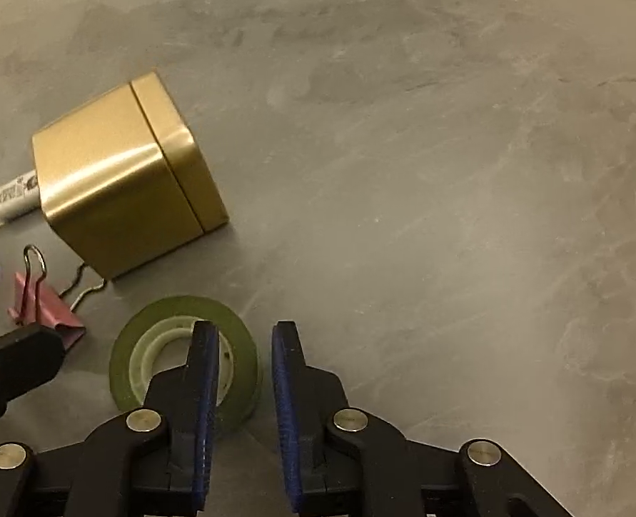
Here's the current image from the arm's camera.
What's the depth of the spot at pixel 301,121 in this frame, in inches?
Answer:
7.1 inches.
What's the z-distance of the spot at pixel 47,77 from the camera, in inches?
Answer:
8.5 inches.
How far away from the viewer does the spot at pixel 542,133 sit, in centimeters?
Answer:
17.3 centimeters.
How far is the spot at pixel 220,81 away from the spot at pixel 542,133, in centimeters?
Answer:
15.3 centimeters.
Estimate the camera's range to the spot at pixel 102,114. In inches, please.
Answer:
4.9 inches.
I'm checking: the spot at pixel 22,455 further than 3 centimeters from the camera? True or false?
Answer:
True.
